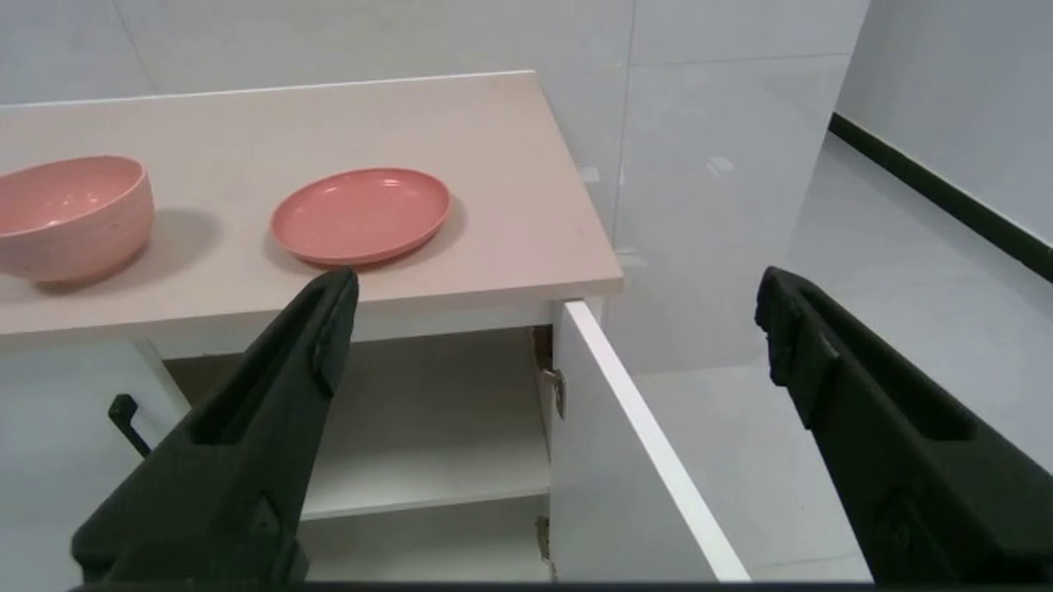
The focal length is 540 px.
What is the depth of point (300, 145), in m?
0.680
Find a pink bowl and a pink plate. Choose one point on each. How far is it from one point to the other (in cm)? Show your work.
Pink bowl: at (50, 194), depth ≈ 49.6 cm
Pink plate: at (367, 212), depth ≈ 53.3 cm
Offset across the image ≈ 28.5 cm
Depth offset = 53.3 − 49.6 = 3.7 cm
Straight-line distance = √(offset across the image² + depth offset²) = √(28.5² + 3.7²) = 28.7 cm
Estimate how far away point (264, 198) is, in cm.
57.4
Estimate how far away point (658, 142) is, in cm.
103.7
